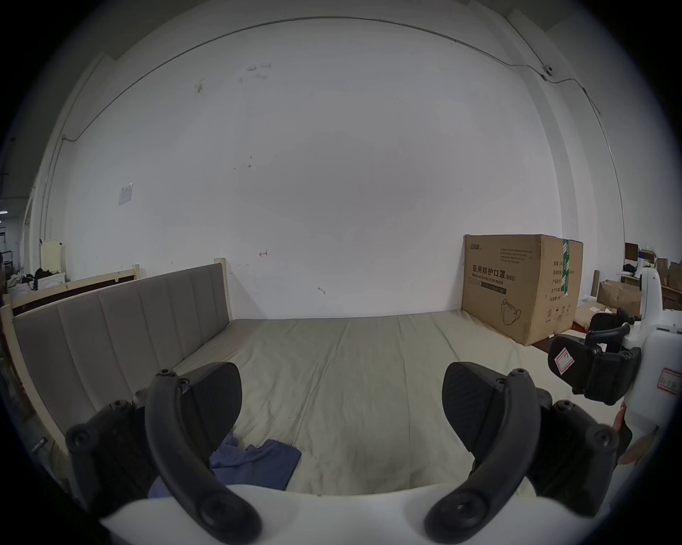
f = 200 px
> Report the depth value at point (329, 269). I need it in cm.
Approximately 114.2 centimetres.
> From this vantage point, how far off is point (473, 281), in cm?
Approximately 107.8 centimetres.
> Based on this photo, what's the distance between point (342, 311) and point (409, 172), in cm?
Approximately 92.2 centimetres.
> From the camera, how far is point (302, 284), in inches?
Approximately 45.2 inches.
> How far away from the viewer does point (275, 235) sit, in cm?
Approximately 110.4 centimetres.
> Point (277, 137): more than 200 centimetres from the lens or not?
No.
